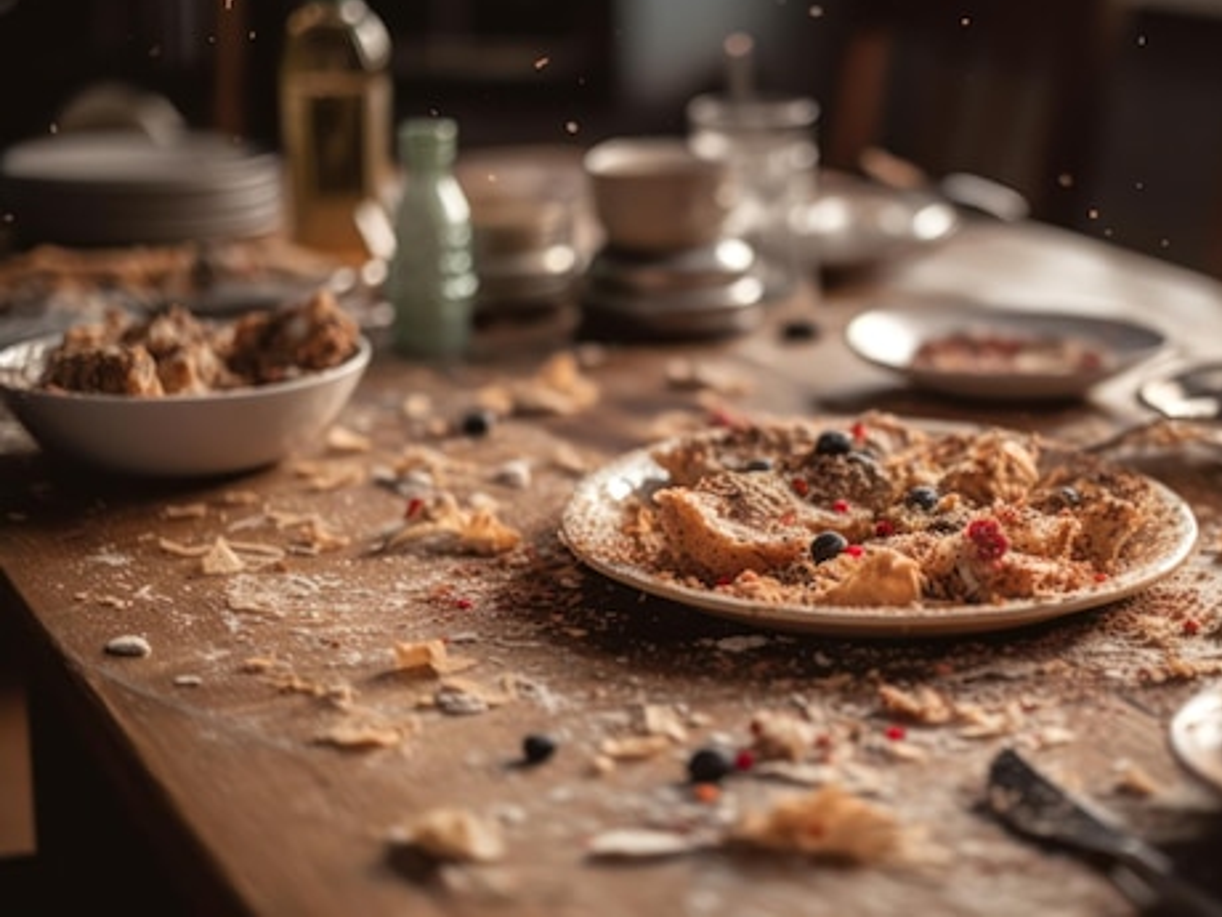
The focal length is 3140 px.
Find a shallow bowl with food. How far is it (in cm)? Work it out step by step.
Position in the image: (1000, 349)
Edge pixels: (846, 341), (1154, 354)
Span in the image = sqrt((1154 - 846)^2 + (354 - 341)^2) = 308 px
Physical span: about 16.6 cm
Distance from the camera = focal length * physical span / span in the image = 3140 * 16.6 / 308 = 169.2 cm
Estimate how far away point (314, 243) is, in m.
1.957
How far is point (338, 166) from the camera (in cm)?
194.6
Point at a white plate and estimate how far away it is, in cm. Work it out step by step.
Position in the image: (641, 474)
Edge pixels: (567, 543), (1172, 570)
Span in the image = sqrt((1172 - 567)^2 + (570 - 543)^2) = 606 px
Physical span: about 25.7 cm
Distance from the camera = focal length * physical span / span in the image = 3140 * 25.7 / 606 = 133.2 cm
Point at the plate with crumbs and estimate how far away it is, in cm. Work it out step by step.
Position in the image: (790, 583)
Edge pixels: (561, 524), (1183, 556)
Span in the image = sqrt((1183 - 561)^2 + (556 - 524)^2) = 623 px
Physical span: about 26.1 cm
Distance from the camera = focal length * physical span / span in the image = 3140 * 26.1 / 623 = 131.5 cm
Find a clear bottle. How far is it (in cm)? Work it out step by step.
Position in the image: (431, 245)
Edge pixels: (429, 118), (434, 357)
Span in the image = sqrt((434 - 429)^2 + (357 - 118)^2) = 239 px
Physical span: about 13.2 cm
Distance from the camera = focal length * physical span / span in the image = 3140 * 13.2 / 239 = 173.4 cm
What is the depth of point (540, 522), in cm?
142.9
